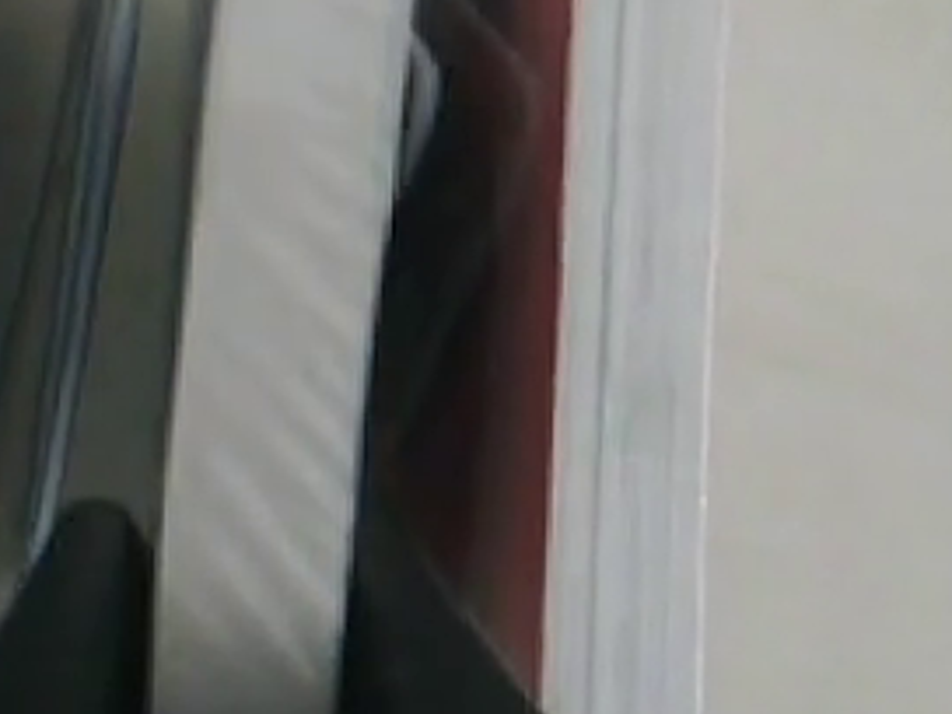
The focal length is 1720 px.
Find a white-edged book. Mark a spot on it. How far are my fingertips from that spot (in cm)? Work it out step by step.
Where the fingertips would meet: pixel (229, 623), depth ≈ 12.0 cm
White-edged book: pixel (309, 33), depth ≈ 10.3 cm
Ahead = object depth − fingertip depth = 10.3 − 12.0 = -1.7 cm
Right of the fingertips ≈ 0.5 cm
Down from the fingertips ≈ -4.0 cm
Straight-line distance = √(ahead² + right² + down²) = √((-1.7)² + 0.5² + (-4.0)²) = 4.4 cm
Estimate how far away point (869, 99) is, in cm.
40.2
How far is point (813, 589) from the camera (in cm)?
38.3
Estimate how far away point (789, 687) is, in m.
0.379
